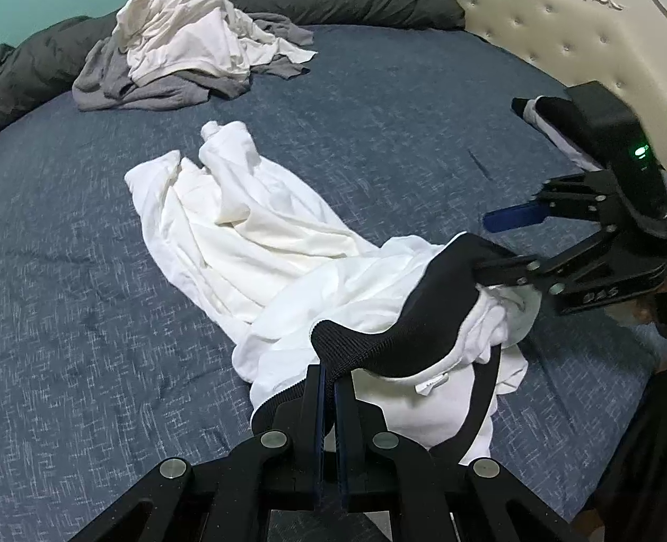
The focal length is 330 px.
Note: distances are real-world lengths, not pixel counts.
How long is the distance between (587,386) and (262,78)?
60.9 cm

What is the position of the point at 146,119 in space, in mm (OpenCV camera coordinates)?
(-268, -224, 378)

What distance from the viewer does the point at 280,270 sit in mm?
249

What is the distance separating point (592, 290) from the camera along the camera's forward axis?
0.480ft

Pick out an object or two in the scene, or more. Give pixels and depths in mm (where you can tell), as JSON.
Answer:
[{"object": "white garment", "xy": [262, 245], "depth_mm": 260}, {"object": "blue bed", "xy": [34, 351]}, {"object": "black ribbed band", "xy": [405, 330]}, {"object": "cream tufted headboard", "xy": [591, 33]}]

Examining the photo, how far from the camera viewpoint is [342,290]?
20.8cm

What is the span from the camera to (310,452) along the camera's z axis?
0.244 feet

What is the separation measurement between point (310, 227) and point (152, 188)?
16.0 centimetres

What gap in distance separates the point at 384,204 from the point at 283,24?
0.574m

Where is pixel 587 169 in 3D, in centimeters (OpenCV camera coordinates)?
(44.5, -18.4, 42.4)

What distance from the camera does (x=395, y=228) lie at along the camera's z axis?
0.306 meters

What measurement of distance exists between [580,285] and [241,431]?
229 millimetres

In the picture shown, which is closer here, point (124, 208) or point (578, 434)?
point (578, 434)

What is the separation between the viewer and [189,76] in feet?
1.326

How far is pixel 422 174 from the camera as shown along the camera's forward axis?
359 millimetres

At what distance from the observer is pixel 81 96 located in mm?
389

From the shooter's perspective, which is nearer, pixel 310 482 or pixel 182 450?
pixel 310 482

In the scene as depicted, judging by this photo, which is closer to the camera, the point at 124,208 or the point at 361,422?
the point at 361,422
